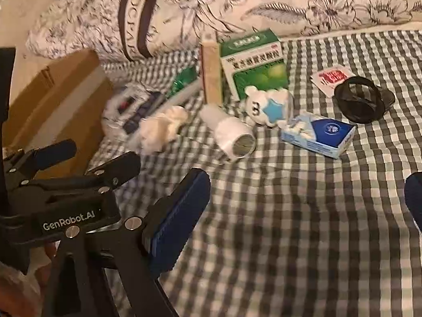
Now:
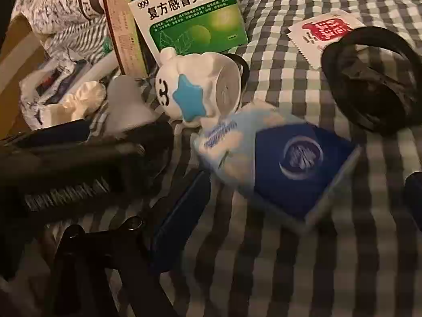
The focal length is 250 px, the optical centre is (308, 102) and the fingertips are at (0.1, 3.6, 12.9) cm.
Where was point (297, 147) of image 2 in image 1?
[330, 126]
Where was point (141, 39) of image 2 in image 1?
[224, 80]
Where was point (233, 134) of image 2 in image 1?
[301, 123]
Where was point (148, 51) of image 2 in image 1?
[227, 87]
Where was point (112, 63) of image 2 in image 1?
[188, 94]
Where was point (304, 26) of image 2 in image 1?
[319, 75]
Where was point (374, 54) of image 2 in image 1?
[359, 88]
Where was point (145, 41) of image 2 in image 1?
[227, 81]
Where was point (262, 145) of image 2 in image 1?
[315, 126]
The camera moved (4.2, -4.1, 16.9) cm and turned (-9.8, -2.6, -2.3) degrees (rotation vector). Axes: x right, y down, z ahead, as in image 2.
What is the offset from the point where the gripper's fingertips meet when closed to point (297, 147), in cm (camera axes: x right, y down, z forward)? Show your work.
Same point in image 1: (330, 126)
Lens distortion: small
With the camera's turn undone = (330, 126) rotated by (9.8, 2.6, 2.3) degrees = (341, 84)
Parallax in y = 84 - 147 = -63 px
Pixels from centre = 84 - 102 = -18 px
Depth = (focal length * move down - pixels from centre * move ahead) / parallax = (250 * (-4.1) - (-18) * 16.9) / (-63) = (-1025 - (-304.2)) / (-63) = -720.8 / (-63) = 11.4 cm
Right of the camera = (x - centre x) * depth / focal length = (297 - 308) * 11.4 / 250 = -0.5 cm
Down from the camera = (y - centre y) * depth / focal length = (147 - 102) * 11.4 / 250 = 2.1 cm
Offset = (right, down, depth) - fingertips = (-0.5, 2.1, 11.4) - (0.1, 3.6, 12.9) = (-0.6, -1.5, -1.5) cm
Would the fingertips close on that exact spot? no
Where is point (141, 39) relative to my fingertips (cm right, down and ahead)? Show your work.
Same point in image 1: (224, 80)
Lens distortion: too large to triangulate
Estimated depth: about 18.9 cm
Right of the camera: about -15.5 cm
Down from the camera: about -5.8 cm
Offset = (right, down, depth) - fingertips = (-15.5, -5.8, 18.9) - (0.1, 3.6, 12.9) = (-15.6, -9.4, 6.0) cm
Would the fingertips close on that exact spot? no
